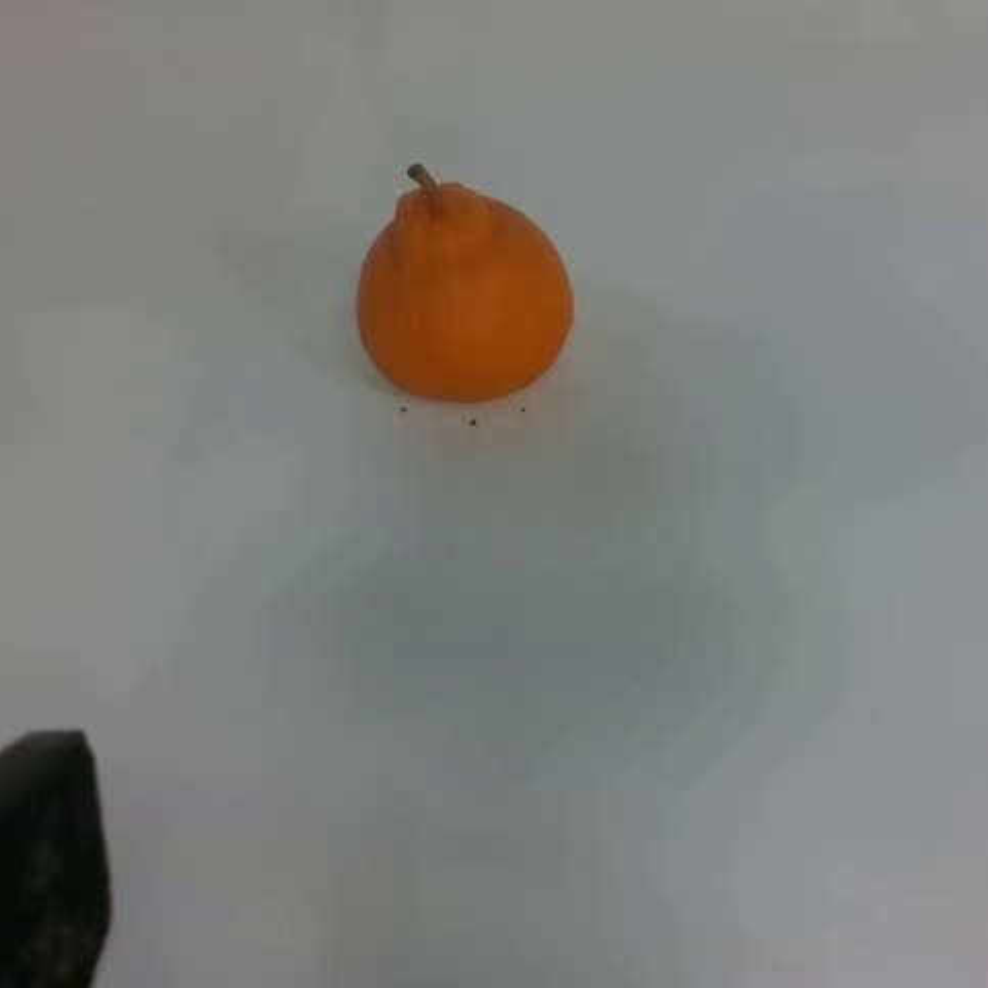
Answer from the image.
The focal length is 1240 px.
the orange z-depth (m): 0.445
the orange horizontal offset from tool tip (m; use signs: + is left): 0.024
